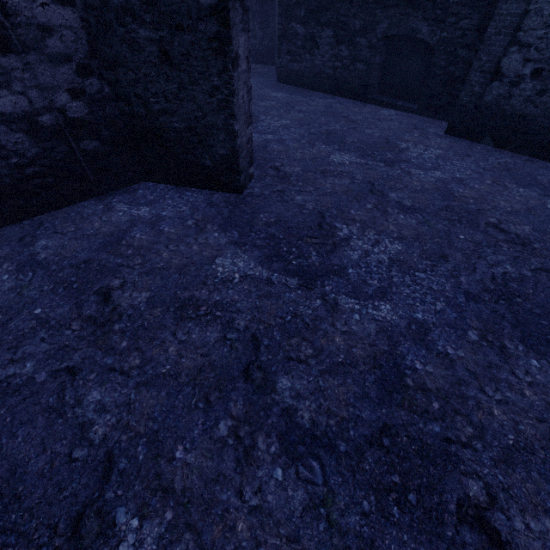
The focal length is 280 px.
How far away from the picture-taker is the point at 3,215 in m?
3.45

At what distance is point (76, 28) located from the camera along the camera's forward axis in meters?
3.02

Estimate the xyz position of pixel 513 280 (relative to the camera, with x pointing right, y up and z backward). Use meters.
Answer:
(2.52, -0.06, -2.91)

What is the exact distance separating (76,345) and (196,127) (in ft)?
9.46

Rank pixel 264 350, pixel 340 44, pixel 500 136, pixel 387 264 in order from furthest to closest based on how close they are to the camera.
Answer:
pixel 340 44, pixel 500 136, pixel 387 264, pixel 264 350

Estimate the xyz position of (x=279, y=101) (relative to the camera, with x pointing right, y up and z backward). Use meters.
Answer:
(0.13, 4.84, -7.69)

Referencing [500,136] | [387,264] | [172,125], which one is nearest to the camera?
[387,264]

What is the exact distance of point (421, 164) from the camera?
489 centimetres

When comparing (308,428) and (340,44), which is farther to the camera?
(340,44)

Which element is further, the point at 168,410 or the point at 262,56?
the point at 262,56

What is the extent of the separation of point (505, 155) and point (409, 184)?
251 cm

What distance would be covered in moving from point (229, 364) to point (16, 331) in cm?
194

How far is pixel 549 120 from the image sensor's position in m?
4.74

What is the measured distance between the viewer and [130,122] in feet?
12.3

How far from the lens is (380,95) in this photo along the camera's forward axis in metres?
7.60

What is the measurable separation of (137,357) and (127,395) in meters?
0.31

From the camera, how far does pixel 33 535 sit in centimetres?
152

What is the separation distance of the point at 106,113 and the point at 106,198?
44.1 inches

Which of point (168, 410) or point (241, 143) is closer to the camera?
point (168, 410)

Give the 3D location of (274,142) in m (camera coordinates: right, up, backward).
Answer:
(-0.01, 2.70, -5.59)

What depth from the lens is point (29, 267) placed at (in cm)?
300

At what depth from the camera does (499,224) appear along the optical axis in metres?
3.62

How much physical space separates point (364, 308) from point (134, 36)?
12.6 feet
